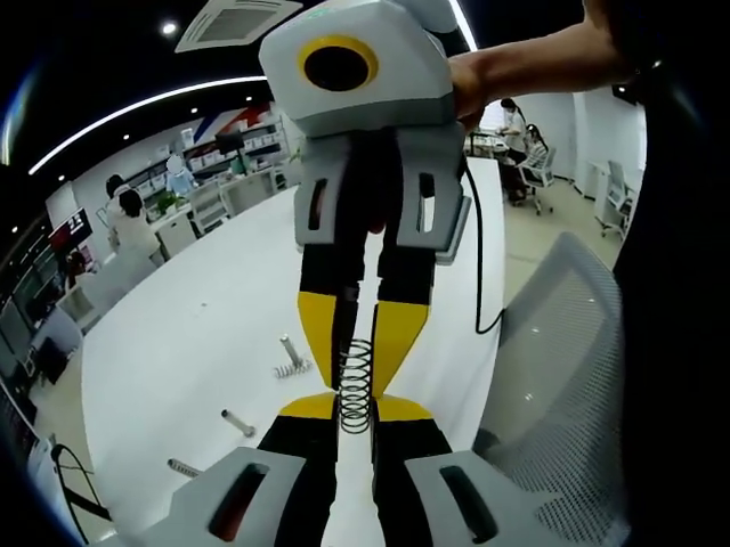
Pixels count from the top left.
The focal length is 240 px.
Q1. Which lies at the greater depth: pixel [302, 218] or pixel [292, 248]?
A1. pixel [292, 248]

Q2. Next, the distance between pixel [234, 121] and pixel [302, 218]. A rough figure will do.
A2. 273 inches

Q3. Pixel [260, 354] is how far from the camera? A rough figure will do.
A3. 14 inches

Q4. Which is nearer to us in this shot, pixel [511, 279] or pixel [345, 443]?
A4. pixel [345, 443]

Q5. I'd like the distance from the camera to pixel [211, 248]. A rough figure will do.
A5. 32 inches

